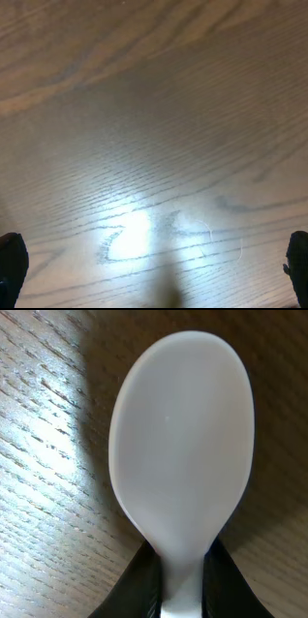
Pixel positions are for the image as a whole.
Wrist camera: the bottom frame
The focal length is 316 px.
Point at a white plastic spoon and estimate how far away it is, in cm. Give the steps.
Position in the image: (182, 444)
Endpoints: (111, 474), (249, 474)
Size in pixels = 249 - 111 = 138 px
True size ≈ 3.4 cm
Distance from the camera = focal length · true size / size in pixels = 316 · 3.4 / 138 = 7.8 cm
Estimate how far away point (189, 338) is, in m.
0.065
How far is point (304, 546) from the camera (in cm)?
9.7
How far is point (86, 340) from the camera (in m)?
0.068
